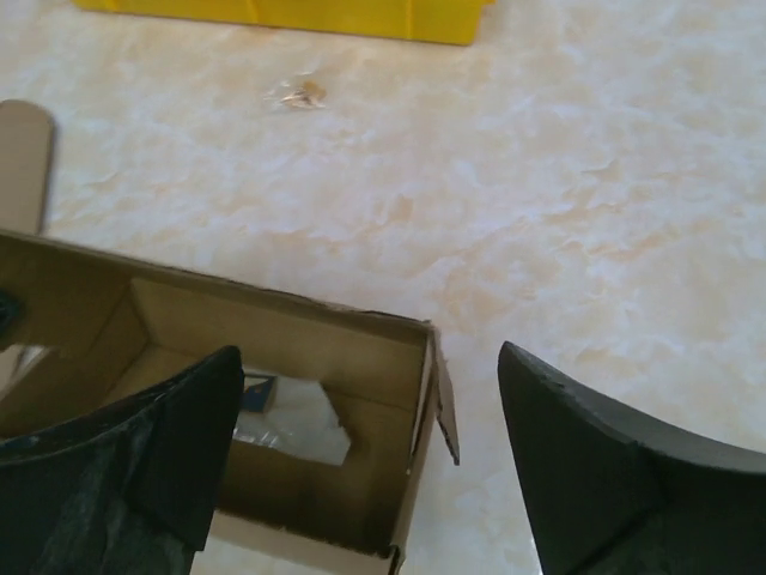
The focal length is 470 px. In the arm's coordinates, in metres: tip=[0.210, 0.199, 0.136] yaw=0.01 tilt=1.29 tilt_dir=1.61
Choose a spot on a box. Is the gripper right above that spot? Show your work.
Box: at (115, 324)
Spot straight below the gripper: (393, 418)
Error right in the image ≈ -0.147 m
Error up in the image ≈ 0.043 m
Image right, in the arm's axes = (cos(yaw), sin(yaw)) = (cos(0.01), sin(0.01)) = (1.000, 0.010)
Image up, in the arm's axes = (-sin(yaw), cos(yaw)) = (-0.010, 1.000)
Move = error right · image right + error up · image up = -0.147 · (1.000, 0.010) + 0.043 · (-0.010, 1.000) = (-0.147, 0.042) m
Goal = tip + move = (0.210, 0.199) + (-0.147, 0.042) = (0.063, 0.241) m
Distance to move = √((-0.147)² + 0.042²) = 0.153 m
Lined up (within 0.02 m)? 0.153 ≥ 0.02, so no
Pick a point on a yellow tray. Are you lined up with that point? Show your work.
Yellow tray: at (432, 20)
Spot straight below the gripper: (393, 418)
Error right in the image ≈ 0.034 m
Error up in the image ≈ 0.276 m
Image right, in the arm's axes = (cos(yaw), sin(yaw)) = (cos(0.01), sin(0.01)) = (1.000, 0.010)
Image up, in the arm's axes = (-sin(yaw), cos(yaw)) = (-0.010, 1.000)
Move = error right · image right + error up · image up = 0.034 · (1.000, 0.010) + 0.276 · (-0.010, 1.000) = (0.031, 0.276) m
Goal = tip + move = (0.210, 0.199) + (0.031, 0.276) = (0.241, 0.475) m
Distance to move = √(0.031² + 0.276²) = 0.278 m
Lined up (within 0.02 m)? 0.278 ≥ 0.02, so no
